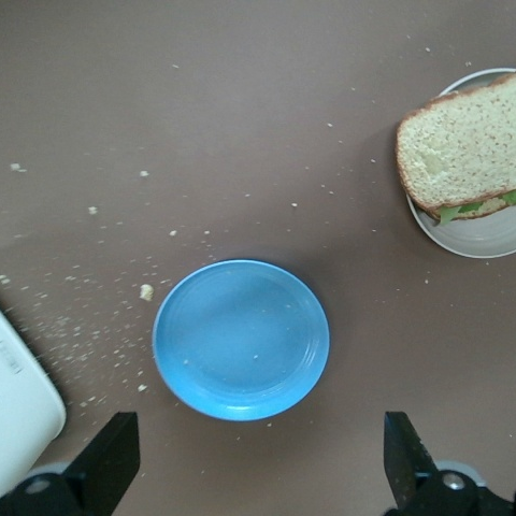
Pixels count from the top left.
Question: how wide the blue plate is?
Answer: The width of the blue plate is 20.0 cm.

Question: distance camera the blue plate
Answer: The distance from the camera to the blue plate is 48.9 cm.

